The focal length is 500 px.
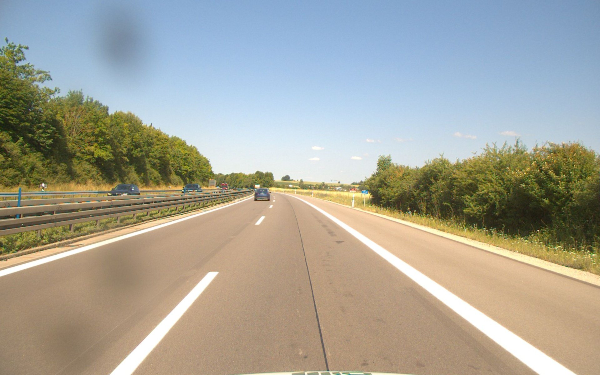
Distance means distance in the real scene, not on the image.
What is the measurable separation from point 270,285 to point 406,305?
227cm

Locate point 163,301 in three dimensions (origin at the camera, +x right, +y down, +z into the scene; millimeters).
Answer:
(-1880, 1482, 6709)

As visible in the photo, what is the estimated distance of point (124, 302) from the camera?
21.8ft

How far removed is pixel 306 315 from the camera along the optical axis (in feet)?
20.2

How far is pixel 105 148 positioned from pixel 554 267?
214 ft

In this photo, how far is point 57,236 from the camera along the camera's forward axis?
13606 mm

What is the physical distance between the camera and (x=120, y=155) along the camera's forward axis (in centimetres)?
7597

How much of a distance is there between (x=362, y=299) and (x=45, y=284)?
4.88 meters

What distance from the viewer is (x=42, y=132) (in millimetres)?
49049

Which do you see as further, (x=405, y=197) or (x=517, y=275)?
(x=405, y=197)

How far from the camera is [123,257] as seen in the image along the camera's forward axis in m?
10.8

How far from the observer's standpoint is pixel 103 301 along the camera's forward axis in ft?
21.9

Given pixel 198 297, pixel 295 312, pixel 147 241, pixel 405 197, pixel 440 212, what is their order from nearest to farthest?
pixel 295 312 < pixel 198 297 < pixel 147 241 < pixel 440 212 < pixel 405 197

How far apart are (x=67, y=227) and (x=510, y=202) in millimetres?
15425

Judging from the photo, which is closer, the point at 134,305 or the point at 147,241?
the point at 134,305

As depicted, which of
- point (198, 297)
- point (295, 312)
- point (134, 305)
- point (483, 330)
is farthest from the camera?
point (198, 297)

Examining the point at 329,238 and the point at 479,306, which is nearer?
the point at 479,306

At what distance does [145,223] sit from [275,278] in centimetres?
1359

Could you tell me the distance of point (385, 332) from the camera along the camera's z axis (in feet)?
17.5

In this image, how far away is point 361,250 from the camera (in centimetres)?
1253

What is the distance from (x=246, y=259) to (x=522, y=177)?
1102cm

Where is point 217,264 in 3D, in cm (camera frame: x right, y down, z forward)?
(-173, 151, 998)

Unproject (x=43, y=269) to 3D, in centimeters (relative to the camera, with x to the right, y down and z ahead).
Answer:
(-474, 147, 916)
